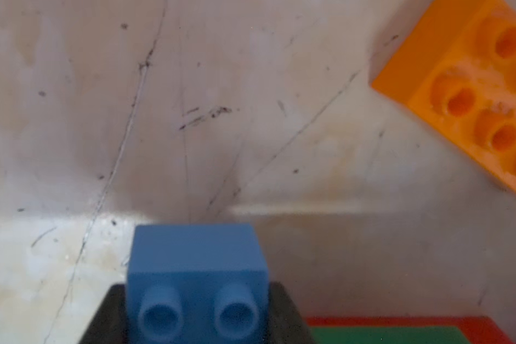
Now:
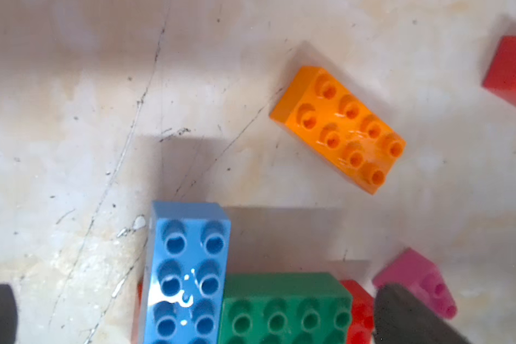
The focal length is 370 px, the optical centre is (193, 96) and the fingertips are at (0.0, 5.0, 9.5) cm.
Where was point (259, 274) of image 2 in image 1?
[336, 322]
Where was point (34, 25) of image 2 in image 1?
out of view
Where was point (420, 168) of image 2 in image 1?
out of view
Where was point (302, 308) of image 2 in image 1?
out of view
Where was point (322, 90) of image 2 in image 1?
[492, 43]
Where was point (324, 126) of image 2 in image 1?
[486, 109]
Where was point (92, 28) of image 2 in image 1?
out of view
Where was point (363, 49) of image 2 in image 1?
out of view
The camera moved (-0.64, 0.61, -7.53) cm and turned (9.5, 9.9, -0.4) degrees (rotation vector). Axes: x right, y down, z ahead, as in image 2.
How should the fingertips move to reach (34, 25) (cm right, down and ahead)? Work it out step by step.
Same point in image 1: out of view, so can't triangulate
Depth by eye: about 16.2 cm
Right of the camera: about -7.0 cm
Down from the camera: about -2.9 cm
Offset = (right, down, depth) - fingertips = (-7.0, -2.9, 16.2) - (0.0, 5.0, 9.5) = (-7.0, -7.9, 6.7) cm
Would the fingertips close on that exact spot? no
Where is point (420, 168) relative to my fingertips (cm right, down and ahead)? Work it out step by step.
Same point in image 1: out of view, so can't triangulate
Depth by eye: about 21.6 cm
Right of the camera: about 13.3 cm
Down from the camera: about 3.9 cm
Offset = (right, down, depth) - fingertips = (13.3, 3.9, 21.6) - (0.0, 5.0, 9.5) = (13.3, -1.1, 12.1) cm
Would the fingertips close on that exact spot? no
